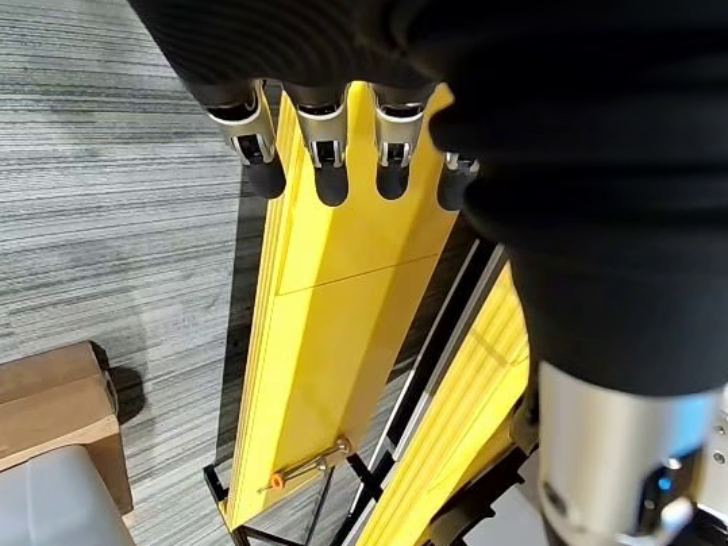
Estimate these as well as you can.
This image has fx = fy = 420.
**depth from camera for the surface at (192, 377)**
Approximately 892 mm

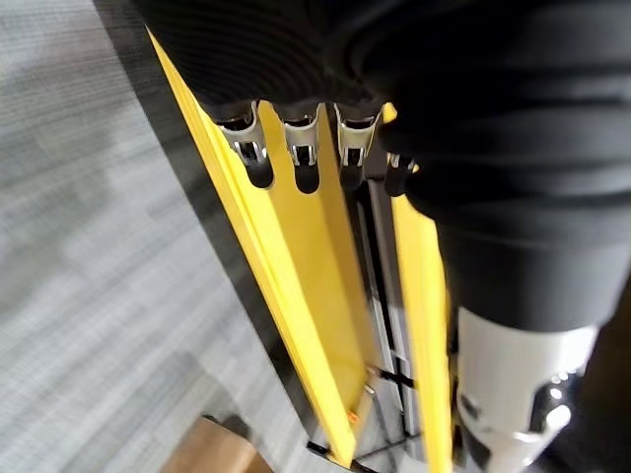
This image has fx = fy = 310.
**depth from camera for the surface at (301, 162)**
Approximately 166 mm

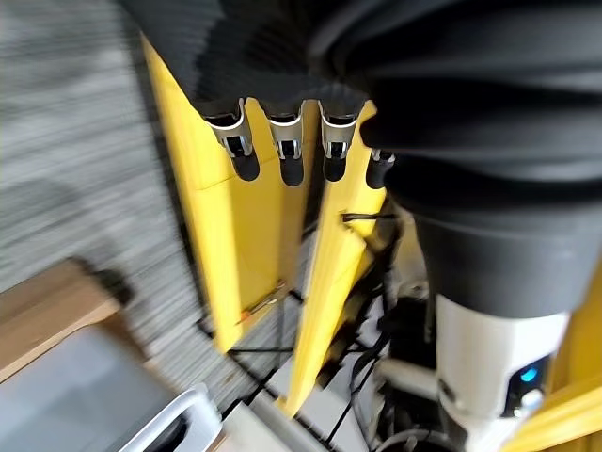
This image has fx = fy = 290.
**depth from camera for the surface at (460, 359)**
Approximately 85 mm

